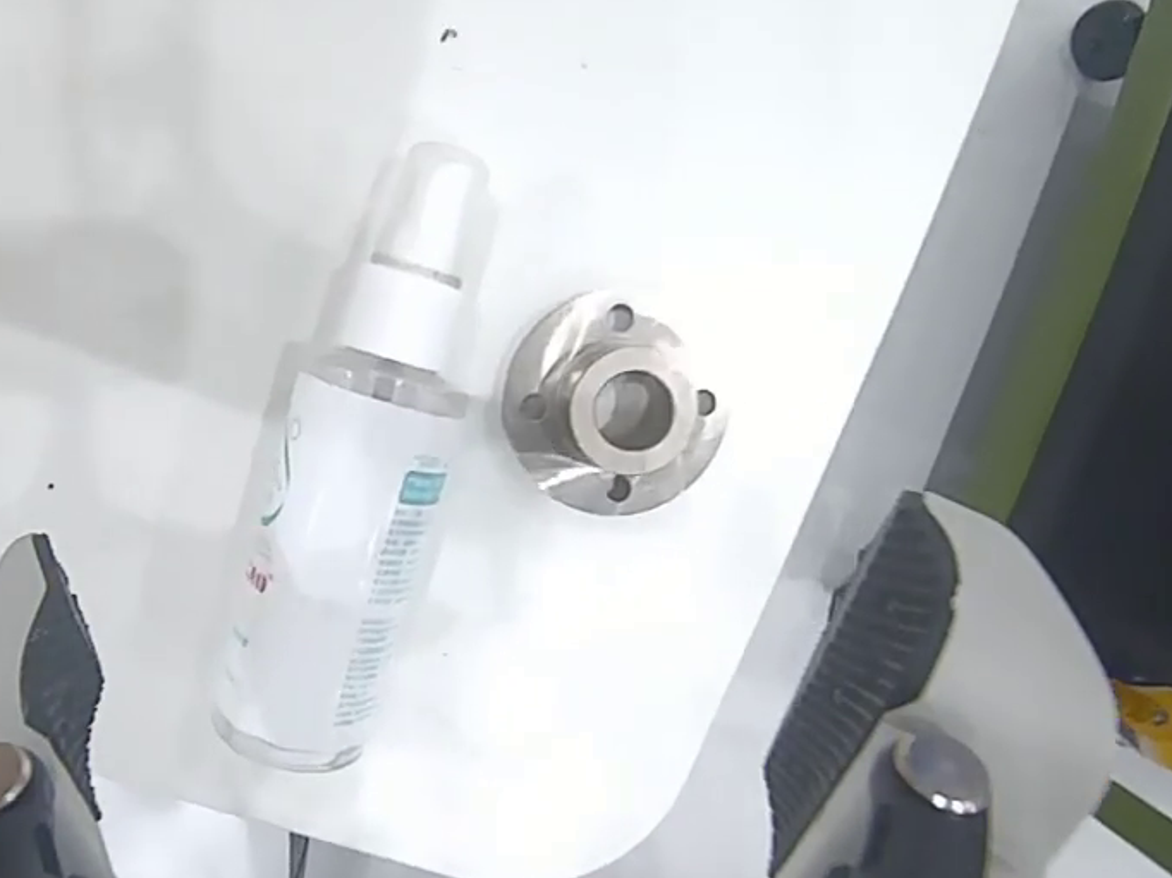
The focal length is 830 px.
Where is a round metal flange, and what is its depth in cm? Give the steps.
Location: (614, 423)
Endpoints: (544, 317), (667, 501)
Apparent size = sqrt((667 - 544)**2 + (501 - 317)**2) = 221 px
Physical size ~ 5.6 cm
Distance = focal length * physical size / apparent size = 830 * 5.6 / 221 = 21.0 cm
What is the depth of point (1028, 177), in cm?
77.7
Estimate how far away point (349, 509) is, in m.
0.17
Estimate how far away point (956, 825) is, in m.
0.07
